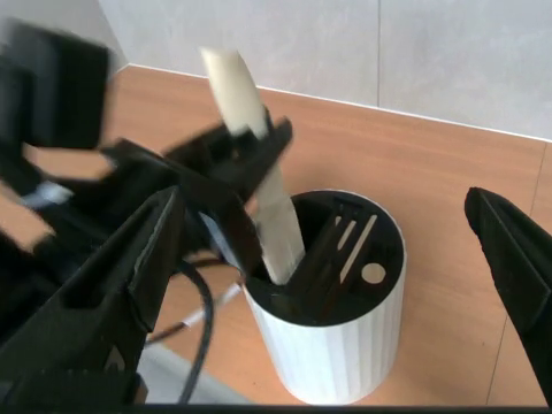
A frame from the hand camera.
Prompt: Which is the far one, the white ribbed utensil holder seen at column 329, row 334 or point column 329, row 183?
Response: Between the white ribbed utensil holder seen at column 329, row 334 and point column 329, row 183, the greater distance from the camera belongs to point column 329, row 183.

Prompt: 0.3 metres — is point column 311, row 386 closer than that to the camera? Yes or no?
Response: no

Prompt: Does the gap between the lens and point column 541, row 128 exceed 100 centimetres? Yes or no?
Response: no

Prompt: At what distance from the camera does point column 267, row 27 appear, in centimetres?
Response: The estimated depth of point column 267, row 27 from the camera is 81.9 centimetres.

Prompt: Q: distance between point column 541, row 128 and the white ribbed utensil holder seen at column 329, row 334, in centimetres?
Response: The distance from point column 541, row 128 to the white ribbed utensil holder seen at column 329, row 334 is 60.0 centimetres.

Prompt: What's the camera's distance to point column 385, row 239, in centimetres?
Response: From where the picture was taken, point column 385, row 239 is about 33.5 centimetres away.

